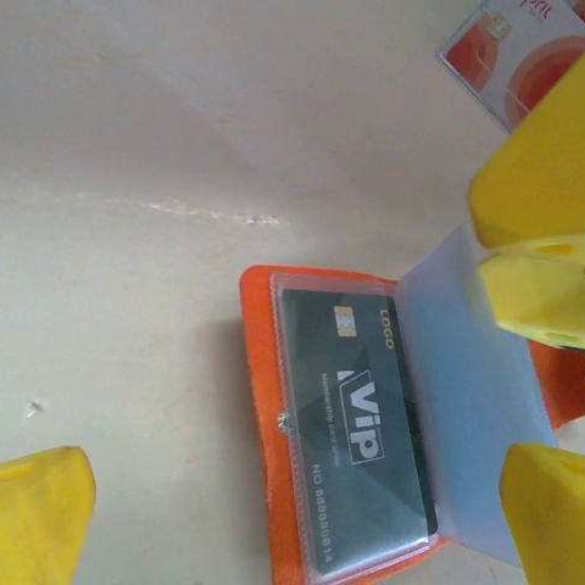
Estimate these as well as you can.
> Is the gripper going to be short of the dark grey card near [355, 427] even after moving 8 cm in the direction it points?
No
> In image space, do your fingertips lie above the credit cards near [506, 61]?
No.
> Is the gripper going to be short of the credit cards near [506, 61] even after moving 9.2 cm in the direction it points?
Yes
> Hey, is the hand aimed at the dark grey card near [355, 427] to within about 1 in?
No
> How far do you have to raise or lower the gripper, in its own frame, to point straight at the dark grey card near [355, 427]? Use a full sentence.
The up/down move of the end effector in its own frame that lines it up with the dark grey card near [355, 427] is 3.1 cm down.
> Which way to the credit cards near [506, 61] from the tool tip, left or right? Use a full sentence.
In the photo, the credit cards near [506, 61] is found to the right of the gripper.
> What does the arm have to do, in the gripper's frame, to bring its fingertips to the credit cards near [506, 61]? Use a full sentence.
The hand-frame displacement from the fingertips to the credit cards near [506, 61] is 11.3 cm right, 7.3 cm up and 21.3 cm forward.
